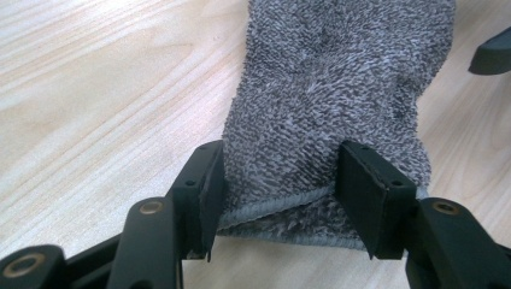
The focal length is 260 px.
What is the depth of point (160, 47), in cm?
14.7
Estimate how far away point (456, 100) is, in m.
0.172
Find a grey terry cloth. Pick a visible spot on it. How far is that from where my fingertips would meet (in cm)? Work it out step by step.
Where the fingertips would meet: pixel (277, 162), depth ≈ 11.4 cm
Grey terry cloth: pixel (345, 59), depth ≈ 10.0 cm
Forward = object depth - fingertip depth = 10.0 - 11.4 = -1.4 cm
Right of the fingertips ≈ 2.5 cm
Down from the fingertips ≈ -4.0 cm
Straight-line distance = √(forward² + right² + down²) = √((-1.4)² + 2.5² + (-4.0)²) = 4.9 cm
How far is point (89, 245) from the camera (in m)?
0.111
